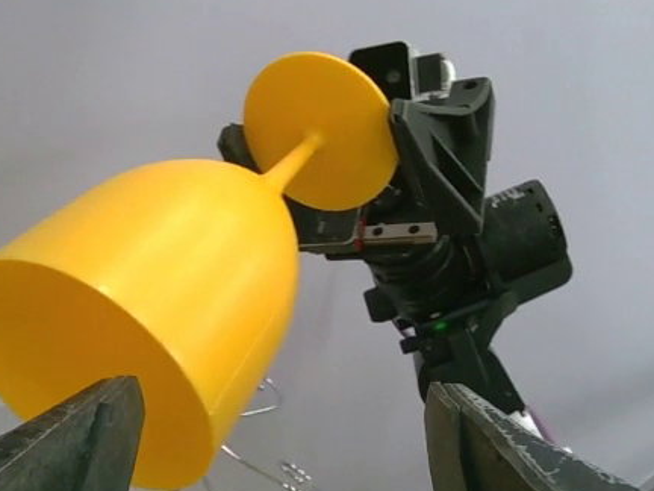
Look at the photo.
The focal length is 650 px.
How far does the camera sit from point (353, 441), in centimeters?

77.6 centimeters.

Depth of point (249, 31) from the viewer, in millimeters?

653 millimeters.

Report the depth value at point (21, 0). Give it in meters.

0.642 meters.

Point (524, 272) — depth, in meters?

0.406 meters.

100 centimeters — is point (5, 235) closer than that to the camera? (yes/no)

Yes.

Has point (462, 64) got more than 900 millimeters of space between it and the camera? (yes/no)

No.

